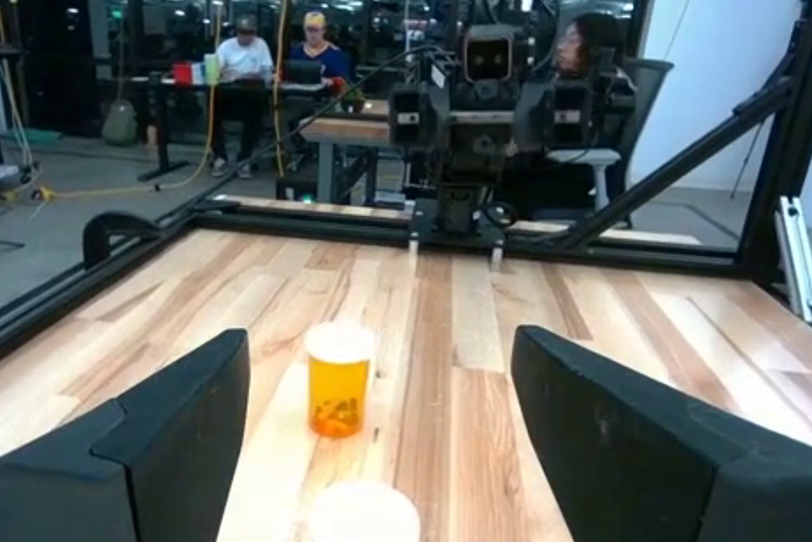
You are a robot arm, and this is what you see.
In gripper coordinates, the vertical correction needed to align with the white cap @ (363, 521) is 4.9 inches down.
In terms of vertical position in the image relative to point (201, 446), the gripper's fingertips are further up.
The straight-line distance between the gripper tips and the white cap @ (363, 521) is 5.9 inches.
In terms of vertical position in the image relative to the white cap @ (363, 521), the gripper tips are further up.
